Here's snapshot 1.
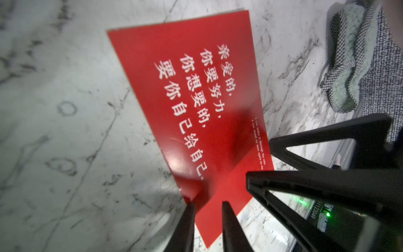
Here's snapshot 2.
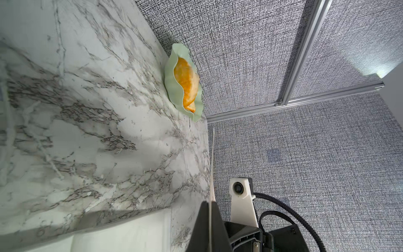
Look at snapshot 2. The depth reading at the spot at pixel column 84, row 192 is 6.6 in.
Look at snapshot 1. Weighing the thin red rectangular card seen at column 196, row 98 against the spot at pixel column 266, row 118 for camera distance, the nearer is the thin red rectangular card seen at column 196, row 98.
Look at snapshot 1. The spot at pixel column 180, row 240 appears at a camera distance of 2.5 in.
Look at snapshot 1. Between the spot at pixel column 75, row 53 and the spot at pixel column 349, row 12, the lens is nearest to the spot at pixel column 75, row 53.
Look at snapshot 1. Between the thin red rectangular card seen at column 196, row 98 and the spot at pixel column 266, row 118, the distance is 2.8 in.
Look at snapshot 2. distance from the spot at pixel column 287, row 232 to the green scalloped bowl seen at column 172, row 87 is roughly 14.8 in
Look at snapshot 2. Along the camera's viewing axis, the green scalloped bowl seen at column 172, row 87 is 14.6 in out.
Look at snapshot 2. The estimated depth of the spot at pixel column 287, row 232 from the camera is 9.6 in.
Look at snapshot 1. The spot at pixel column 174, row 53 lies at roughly 2.8 in from the camera.
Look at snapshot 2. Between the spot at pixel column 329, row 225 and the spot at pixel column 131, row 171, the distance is 31.7 in.
